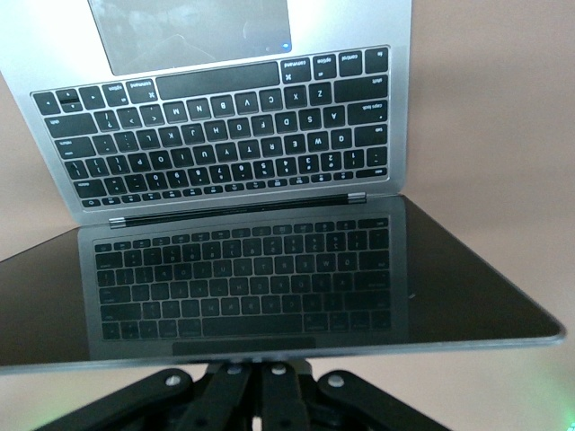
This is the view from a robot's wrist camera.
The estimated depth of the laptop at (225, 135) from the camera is 27.9 cm.
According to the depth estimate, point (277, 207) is 30.7 cm from the camera.
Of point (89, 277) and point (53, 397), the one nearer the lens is point (89, 277).
